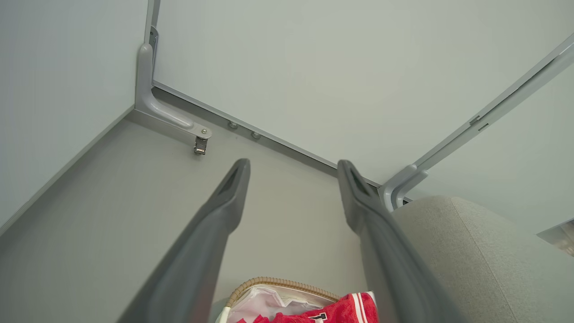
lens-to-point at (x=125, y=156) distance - 552 mm
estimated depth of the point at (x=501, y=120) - 683 mm
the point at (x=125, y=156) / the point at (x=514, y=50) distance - 1054 mm
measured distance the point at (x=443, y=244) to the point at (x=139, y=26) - 823 mm
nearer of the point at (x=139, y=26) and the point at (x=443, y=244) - the point at (x=139, y=26)
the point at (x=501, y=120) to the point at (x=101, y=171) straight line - 1160 mm
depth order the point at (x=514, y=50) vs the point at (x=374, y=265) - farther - the point at (x=514, y=50)
